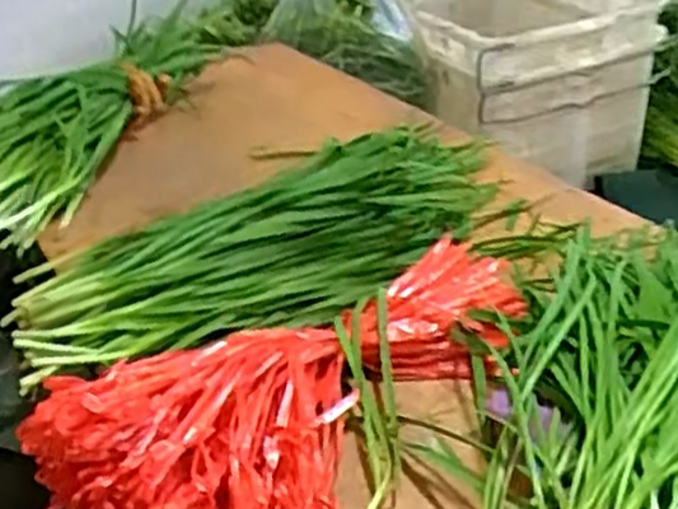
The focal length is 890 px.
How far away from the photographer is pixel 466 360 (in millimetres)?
610

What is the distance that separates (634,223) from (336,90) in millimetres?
432

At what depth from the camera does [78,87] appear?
3.237ft

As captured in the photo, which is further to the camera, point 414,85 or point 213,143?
point 414,85

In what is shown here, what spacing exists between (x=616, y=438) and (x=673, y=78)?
6.149 ft

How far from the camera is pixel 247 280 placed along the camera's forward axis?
705mm

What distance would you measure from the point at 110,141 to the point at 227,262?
0.32 meters

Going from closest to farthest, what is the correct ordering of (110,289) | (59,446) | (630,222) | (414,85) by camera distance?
(59,446) < (110,289) < (630,222) < (414,85)

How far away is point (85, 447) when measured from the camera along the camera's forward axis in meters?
0.49

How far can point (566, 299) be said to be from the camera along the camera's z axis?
593 mm

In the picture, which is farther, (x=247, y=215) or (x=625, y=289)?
(x=247, y=215)

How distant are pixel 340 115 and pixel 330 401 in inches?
20.34

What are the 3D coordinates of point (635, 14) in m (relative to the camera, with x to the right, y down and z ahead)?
(0.612, -0.495, 1.876)

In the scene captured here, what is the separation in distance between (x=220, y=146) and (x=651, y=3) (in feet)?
4.07

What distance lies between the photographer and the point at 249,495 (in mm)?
480

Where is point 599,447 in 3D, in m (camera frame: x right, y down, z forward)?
(0.133, 0.099, 0.458)

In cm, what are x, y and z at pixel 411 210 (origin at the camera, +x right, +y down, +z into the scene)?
(6.4, -3.9, 79.4)

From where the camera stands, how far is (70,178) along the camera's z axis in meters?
0.87

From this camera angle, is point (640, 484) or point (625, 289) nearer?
point (640, 484)

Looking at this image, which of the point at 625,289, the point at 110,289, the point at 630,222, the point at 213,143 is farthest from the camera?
the point at 213,143

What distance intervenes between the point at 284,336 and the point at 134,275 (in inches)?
7.08

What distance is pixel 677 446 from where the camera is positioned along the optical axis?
43.8 cm

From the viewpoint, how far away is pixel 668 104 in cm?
216.7
